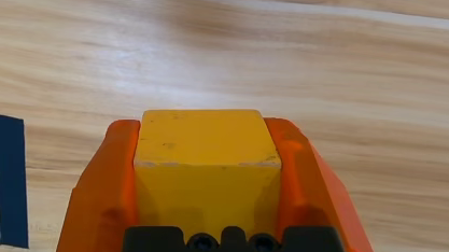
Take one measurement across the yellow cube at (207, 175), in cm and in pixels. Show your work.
True span ≈ 3.8 cm
Edge pixels: (136, 175), (279, 175)
Apparent span = 279 - 136 = 143 px
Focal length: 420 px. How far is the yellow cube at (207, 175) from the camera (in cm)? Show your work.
Distance = focal length · true span / apparent span = 420 · 3.8 / 143 = 11.2 cm
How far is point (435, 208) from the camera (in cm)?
28.1
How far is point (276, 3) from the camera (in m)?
0.23
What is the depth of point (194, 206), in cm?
11.6
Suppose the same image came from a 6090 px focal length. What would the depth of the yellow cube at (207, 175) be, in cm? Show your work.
Distance = focal length · true span / apparent span = 6090 · 3.8 / 143 = 161.8 cm
